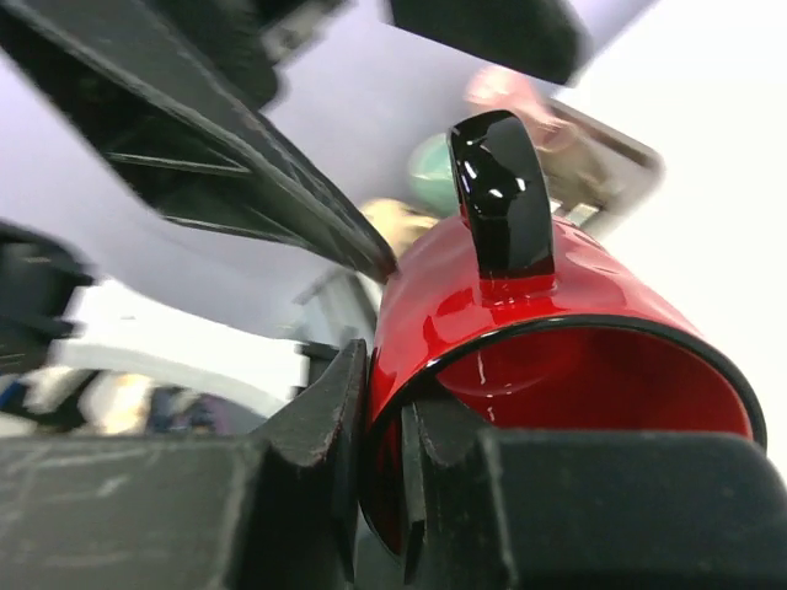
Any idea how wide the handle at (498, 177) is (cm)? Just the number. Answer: 1.6
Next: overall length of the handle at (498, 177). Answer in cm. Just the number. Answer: 3.2
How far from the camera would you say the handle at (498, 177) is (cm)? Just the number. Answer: 8.7
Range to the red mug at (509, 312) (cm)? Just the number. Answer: 9.2
